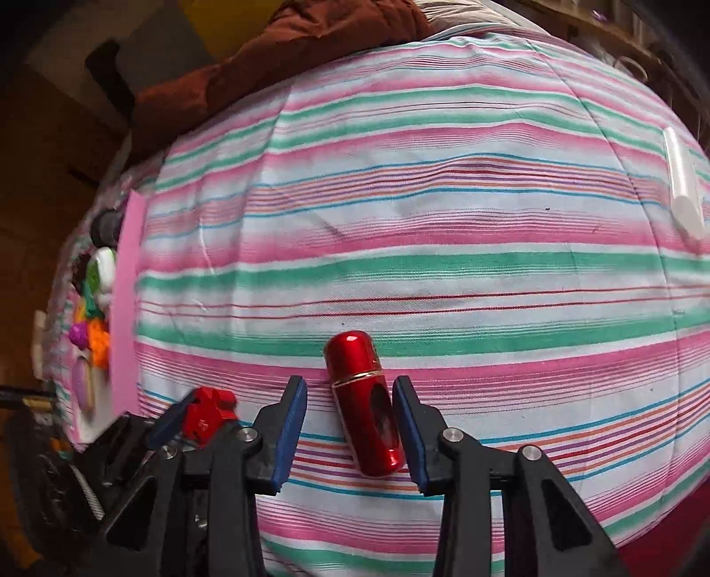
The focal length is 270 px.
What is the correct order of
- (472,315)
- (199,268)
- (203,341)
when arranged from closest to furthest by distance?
(472,315) → (203,341) → (199,268)

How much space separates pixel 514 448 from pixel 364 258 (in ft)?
0.465

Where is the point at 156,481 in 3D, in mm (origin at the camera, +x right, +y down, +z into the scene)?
(-54, 48, 51)

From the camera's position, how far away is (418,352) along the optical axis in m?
0.142

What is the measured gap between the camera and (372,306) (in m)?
0.156

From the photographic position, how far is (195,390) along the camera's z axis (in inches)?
6.33

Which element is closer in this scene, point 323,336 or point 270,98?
point 323,336

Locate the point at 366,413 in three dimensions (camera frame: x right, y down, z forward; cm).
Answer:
(0.8, 4.6, 11.6)

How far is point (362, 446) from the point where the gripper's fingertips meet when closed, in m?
0.031

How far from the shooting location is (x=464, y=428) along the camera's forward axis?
0.124m

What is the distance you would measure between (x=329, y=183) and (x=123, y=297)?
232 millimetres

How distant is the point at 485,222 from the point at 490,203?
0.053 feet

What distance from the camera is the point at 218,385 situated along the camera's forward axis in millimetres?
170

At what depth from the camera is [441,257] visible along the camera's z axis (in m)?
0.151

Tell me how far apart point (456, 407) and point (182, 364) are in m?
0.196

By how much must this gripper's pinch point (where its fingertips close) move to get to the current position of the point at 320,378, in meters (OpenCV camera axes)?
(-0.017, 0.003, 0.024)

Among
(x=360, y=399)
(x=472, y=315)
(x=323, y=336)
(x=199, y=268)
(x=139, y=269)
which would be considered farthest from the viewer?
(x=139, y=269)

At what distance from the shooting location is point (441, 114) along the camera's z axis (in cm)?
17.8

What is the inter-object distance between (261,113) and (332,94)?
3.47 inches

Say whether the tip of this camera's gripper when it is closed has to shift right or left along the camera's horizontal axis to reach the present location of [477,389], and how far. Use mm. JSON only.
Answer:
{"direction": "right", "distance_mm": 66}

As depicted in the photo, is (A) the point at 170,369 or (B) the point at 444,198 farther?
(A) the point at 170,369

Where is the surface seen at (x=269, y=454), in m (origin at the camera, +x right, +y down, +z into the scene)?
(-0.023, 0.042, 0.070)

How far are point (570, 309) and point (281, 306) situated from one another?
0.592ft

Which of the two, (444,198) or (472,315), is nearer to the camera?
(472,315)

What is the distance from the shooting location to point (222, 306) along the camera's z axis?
0.186 metres

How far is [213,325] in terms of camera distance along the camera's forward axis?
0.184m

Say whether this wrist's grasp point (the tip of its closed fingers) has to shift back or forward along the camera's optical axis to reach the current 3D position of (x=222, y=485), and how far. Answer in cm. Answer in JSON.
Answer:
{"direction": "back", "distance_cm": 7.6}
